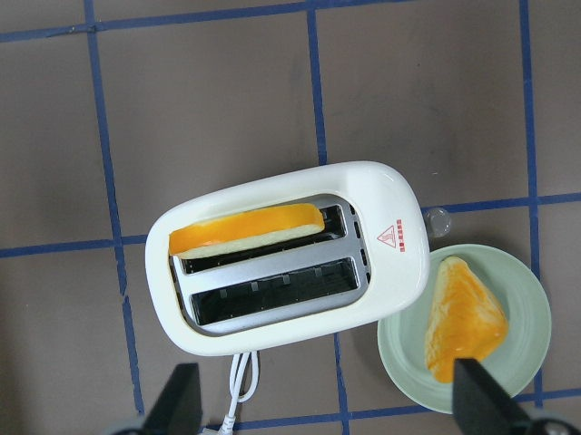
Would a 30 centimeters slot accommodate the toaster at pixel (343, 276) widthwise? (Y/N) Y
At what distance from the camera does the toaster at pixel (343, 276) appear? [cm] 33.5 centimeters
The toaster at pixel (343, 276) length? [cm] 21.6 centimeters
